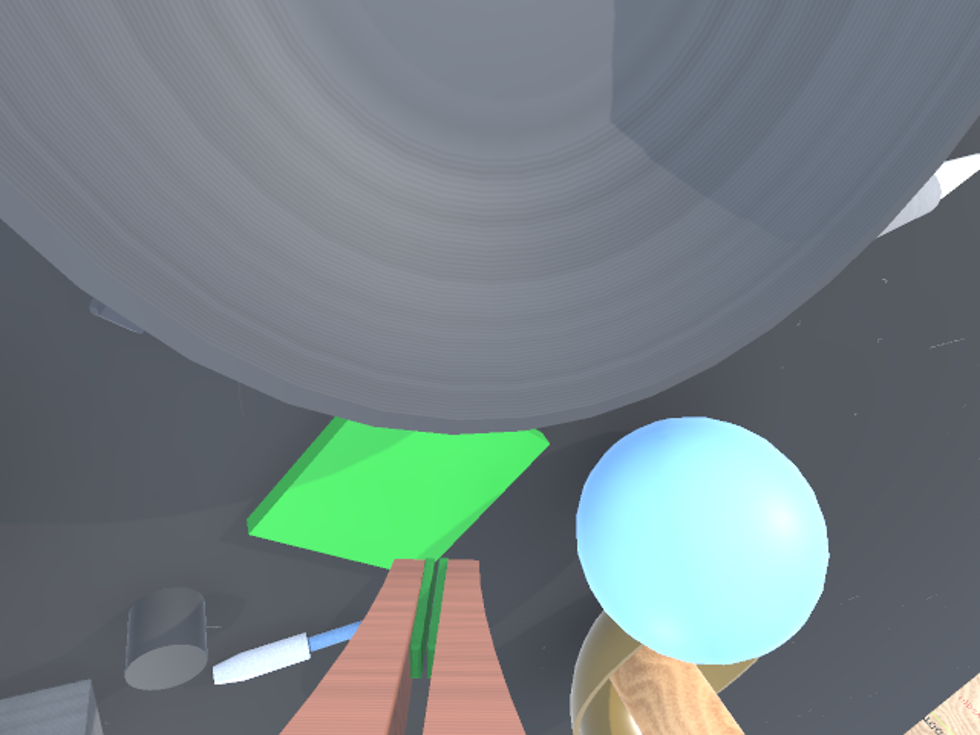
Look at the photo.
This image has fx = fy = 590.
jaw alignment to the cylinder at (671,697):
Right: 0.08 m, down: 0.10 m.
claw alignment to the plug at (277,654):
Left: 0.05 m, down: 0.04 m.
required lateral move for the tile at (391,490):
Left.
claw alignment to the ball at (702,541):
Right: 0.06 m, up: 0.00 m.
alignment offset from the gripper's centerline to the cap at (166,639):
Left: 0.06 m, down: 0.02 m.
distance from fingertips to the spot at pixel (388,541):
0.03 m.
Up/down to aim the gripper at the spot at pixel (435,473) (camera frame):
Up.
